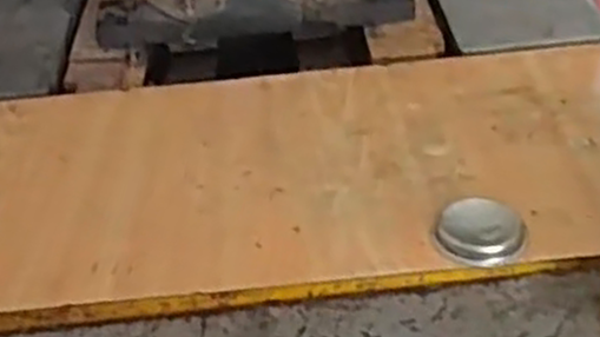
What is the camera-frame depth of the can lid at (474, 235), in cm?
48.1
